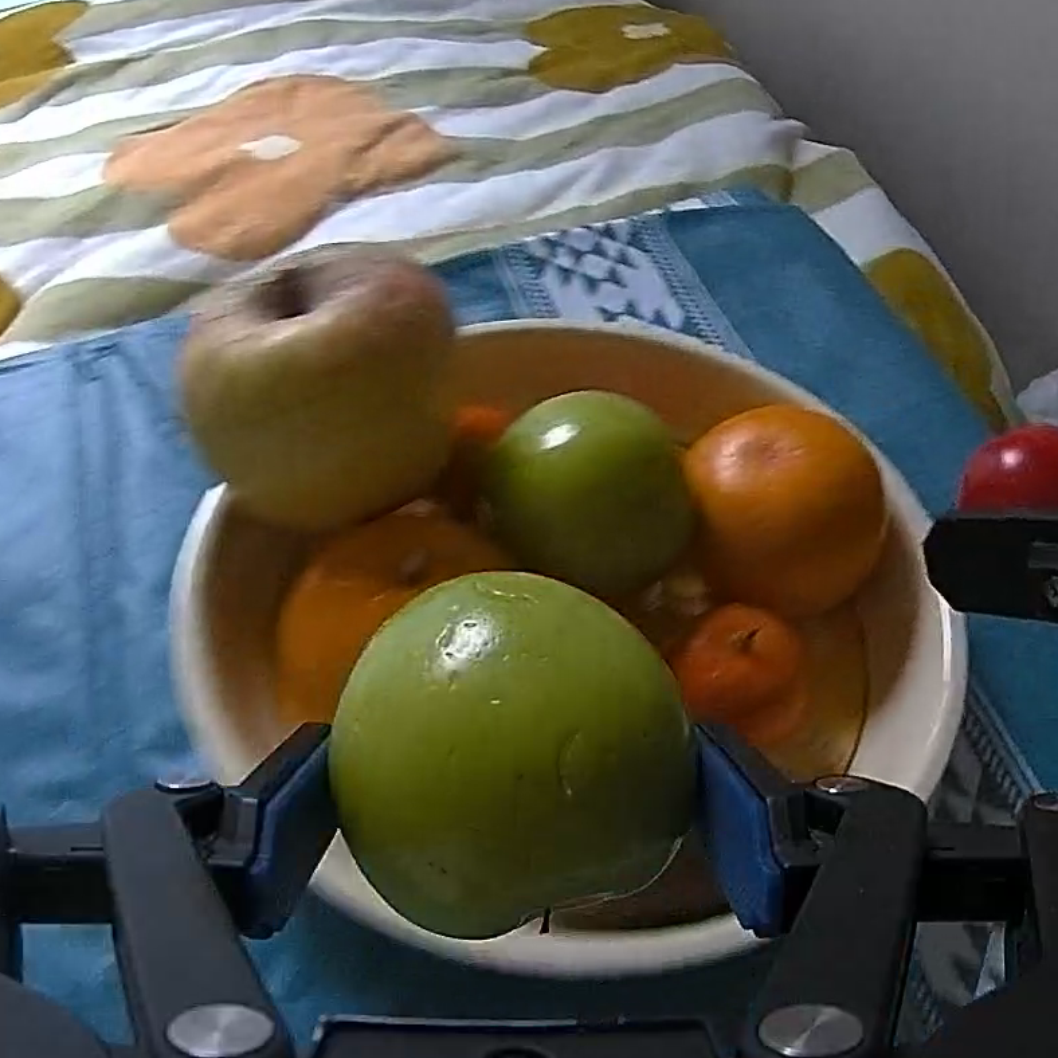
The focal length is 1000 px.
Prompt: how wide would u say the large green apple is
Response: around 4.8 centimetres

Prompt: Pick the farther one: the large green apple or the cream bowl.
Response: the cream bowl

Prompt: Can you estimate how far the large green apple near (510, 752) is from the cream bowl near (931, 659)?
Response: around 16.3 centimetres

